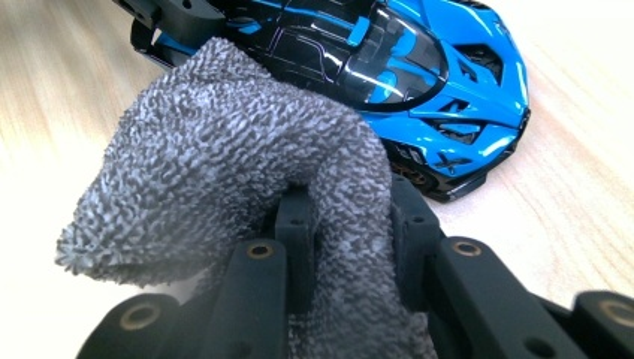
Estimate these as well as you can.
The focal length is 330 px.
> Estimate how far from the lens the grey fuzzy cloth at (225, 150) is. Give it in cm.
7.6
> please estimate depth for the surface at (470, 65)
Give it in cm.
11.1
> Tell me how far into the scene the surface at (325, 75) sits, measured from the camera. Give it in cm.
11.0
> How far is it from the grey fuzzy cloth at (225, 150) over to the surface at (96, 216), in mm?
33
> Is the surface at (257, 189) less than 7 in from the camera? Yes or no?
Yes
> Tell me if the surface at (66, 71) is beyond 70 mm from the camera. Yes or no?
Yes
